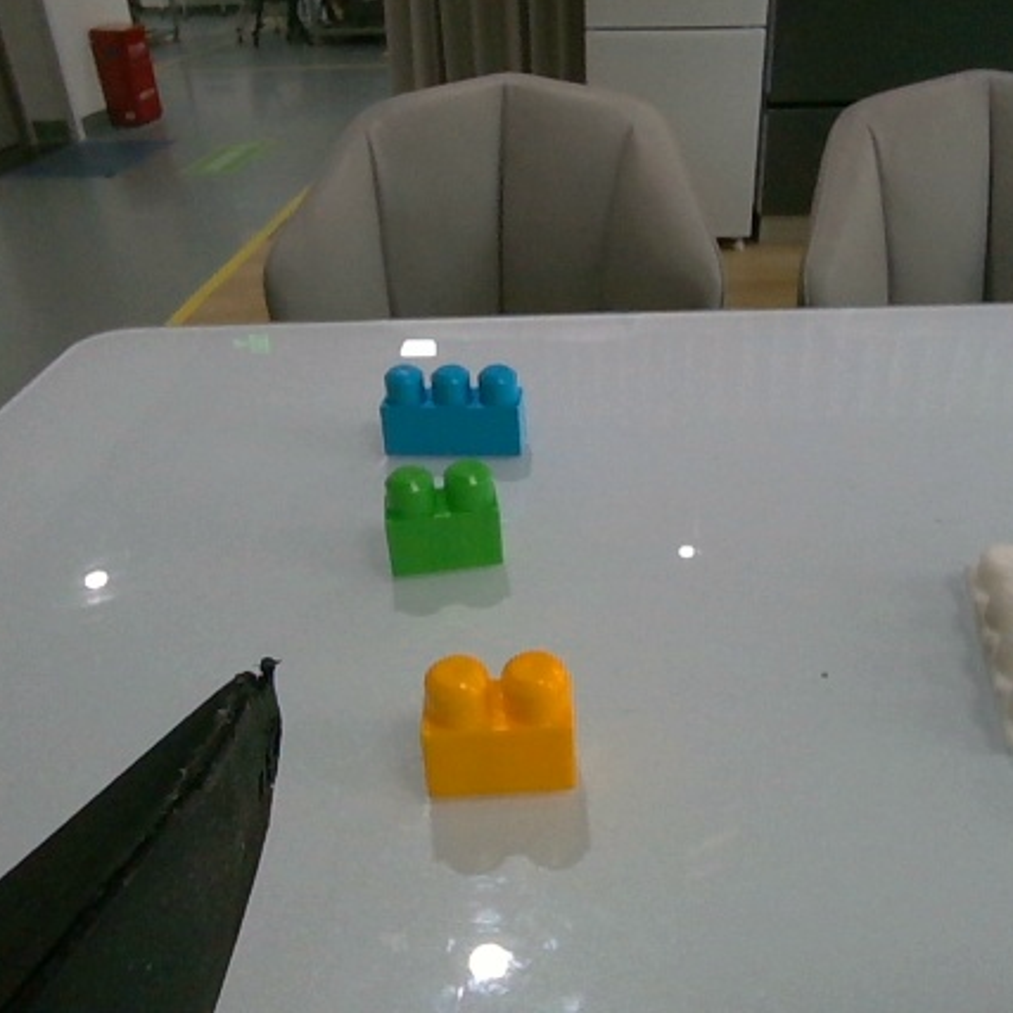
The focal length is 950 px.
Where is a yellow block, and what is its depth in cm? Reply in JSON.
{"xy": [499, 724], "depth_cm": 38.5}
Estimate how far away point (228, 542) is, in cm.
57.9
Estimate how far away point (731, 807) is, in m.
0.394
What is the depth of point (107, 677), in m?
0.479
